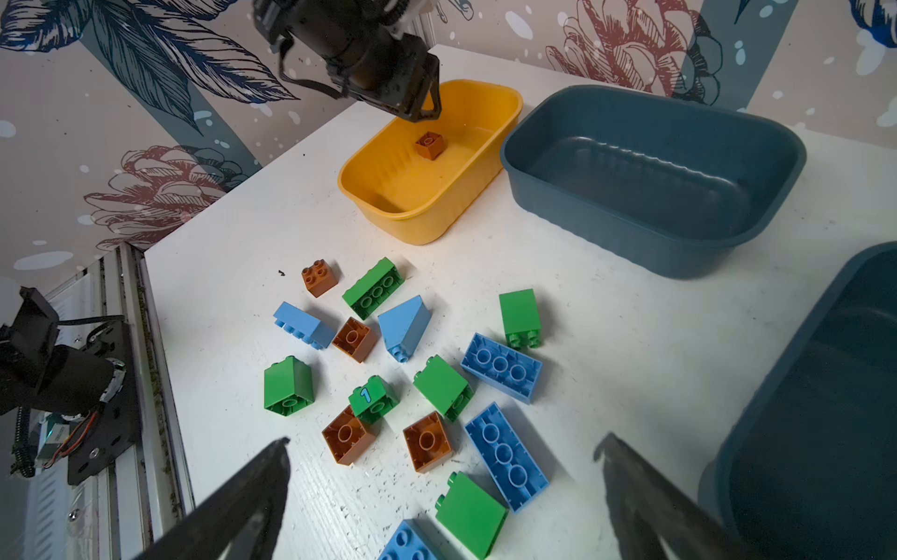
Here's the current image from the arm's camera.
Would the left-right distance between the green brick at (288, 376) and the green lego at (471, 514) start shrinking if the green brick at (288, 376) rolled toward the right of the picture? -> yes
A puck slides from the green brick at (288, 376) horizontally toward the left border of the image. Will it go over the image's central vertical line? -> no
